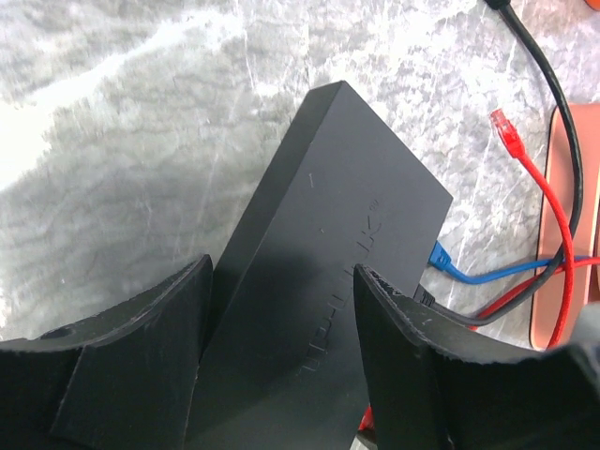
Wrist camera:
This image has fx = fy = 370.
Between the loose red plug @ (x=506, y=131) and the flat matte-black switch box @ (x=328, y=216), the nearer to the camera turns out to be the flat matte-black switch box.
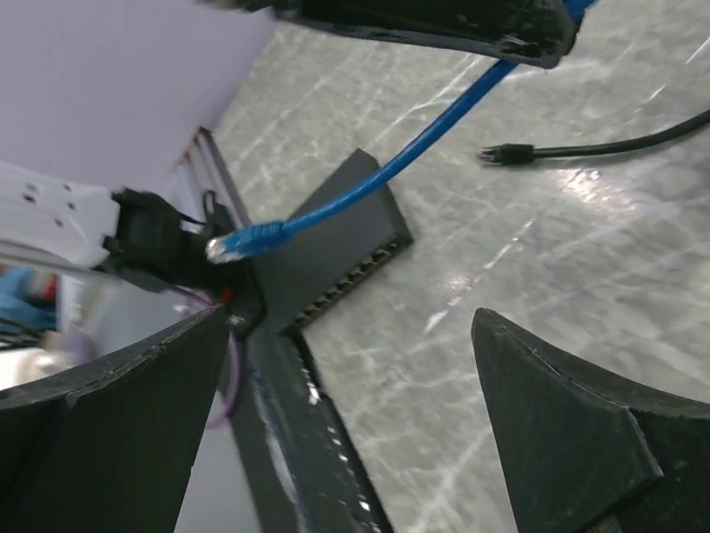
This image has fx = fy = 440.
Between the plug @ (x=242, y=244) and the point at (x=37, y=70), the nearer to the camera turns out to be the plug @ (x=242, y=244).
